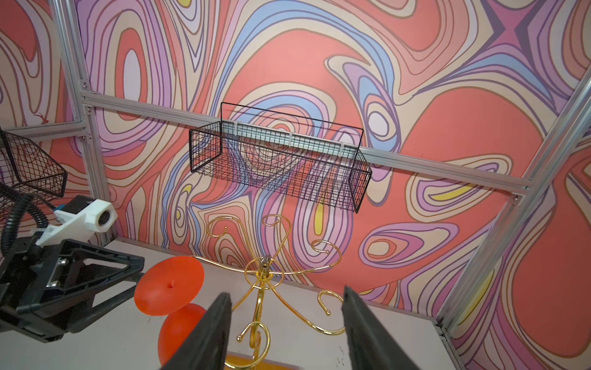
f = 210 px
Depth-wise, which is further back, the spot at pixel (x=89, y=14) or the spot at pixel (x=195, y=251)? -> The spot at pixel (x=195, y=251), I'd say.
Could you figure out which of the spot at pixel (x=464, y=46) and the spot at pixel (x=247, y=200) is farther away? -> The spot at pixel (x=247, y=200), I'd say.
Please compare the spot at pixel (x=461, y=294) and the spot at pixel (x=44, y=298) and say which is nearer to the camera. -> I'd say the spot at pixel (x=44, y=298).
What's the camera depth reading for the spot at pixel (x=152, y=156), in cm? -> Maybe 66.7cm.
